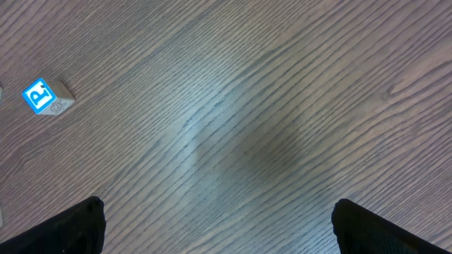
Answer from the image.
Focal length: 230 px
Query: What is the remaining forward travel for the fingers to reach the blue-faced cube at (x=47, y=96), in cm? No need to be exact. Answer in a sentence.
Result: Along the gripper's pointing direction, the blue-faced cube at (x=47, y=96) lies ahead of the fingertips by 17 centimeters.
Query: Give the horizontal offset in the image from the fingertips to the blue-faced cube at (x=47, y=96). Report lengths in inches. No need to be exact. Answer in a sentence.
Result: Compared with the fingertips, the blue-faced cube at (x=47, y=96) sits off to the side by 8 inches left.
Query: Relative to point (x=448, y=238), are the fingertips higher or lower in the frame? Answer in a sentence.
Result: The fingertips are higher in the frame.
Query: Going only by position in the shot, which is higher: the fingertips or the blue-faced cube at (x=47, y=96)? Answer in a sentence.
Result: In the shot, the blue-faced cube at (x=47, y=96) appears higher than the fingertips.
